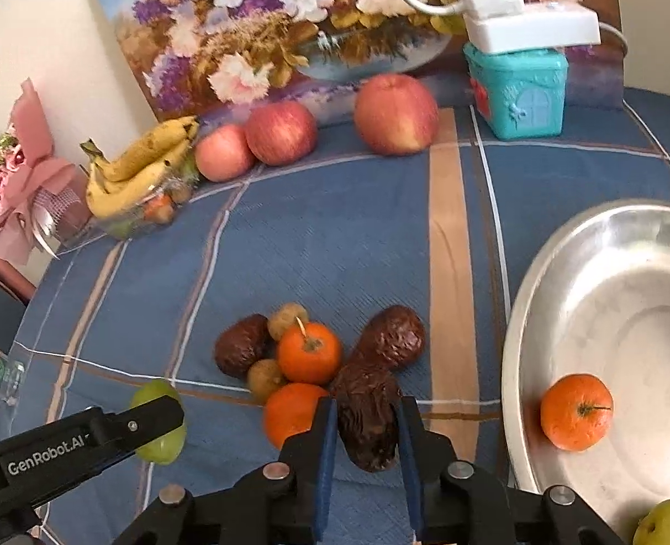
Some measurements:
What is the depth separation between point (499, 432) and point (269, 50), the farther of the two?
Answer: 18.0 centimeters.
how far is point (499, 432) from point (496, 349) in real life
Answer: 4.4 centimeters.
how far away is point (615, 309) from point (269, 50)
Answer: 39.2 centimeters.
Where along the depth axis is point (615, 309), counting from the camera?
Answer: 14.2 centimeters.
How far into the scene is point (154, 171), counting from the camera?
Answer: 34.6 centimeters.
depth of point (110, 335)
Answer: 29.5 centimeters.
